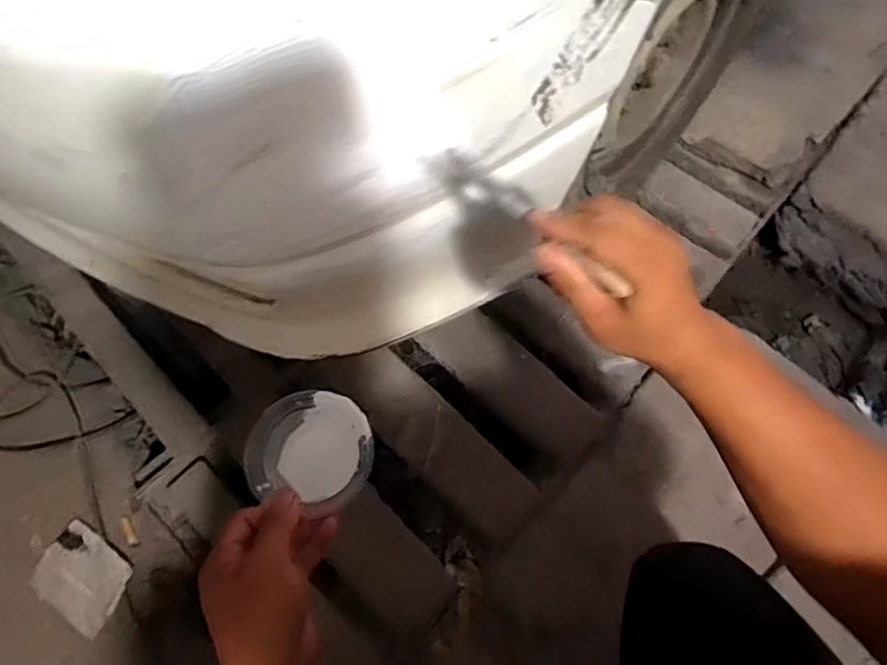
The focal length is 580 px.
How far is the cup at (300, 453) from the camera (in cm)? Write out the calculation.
Edge pixels: (243, 455), (374, 455)
True size ≈ 10.3 cm
Size in the image = 374 - 243 = 131 px
Depth = focal length · true size / size in the image = 580 · 10.3 / 131 = 45.6 cm
